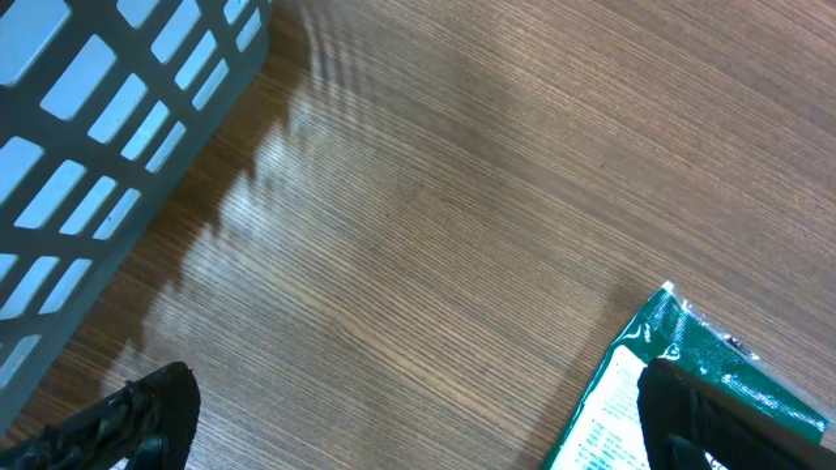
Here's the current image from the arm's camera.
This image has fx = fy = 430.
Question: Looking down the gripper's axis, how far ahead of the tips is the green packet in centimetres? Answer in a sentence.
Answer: Ignoring sideways offset, the green packet is ahead of the fingertips along the gripper's axis by 12.8 centimetres.

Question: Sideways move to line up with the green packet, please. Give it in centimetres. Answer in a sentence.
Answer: Measured sideways from the fingers, the position of the green packet is 14.9 centimetres to the right.

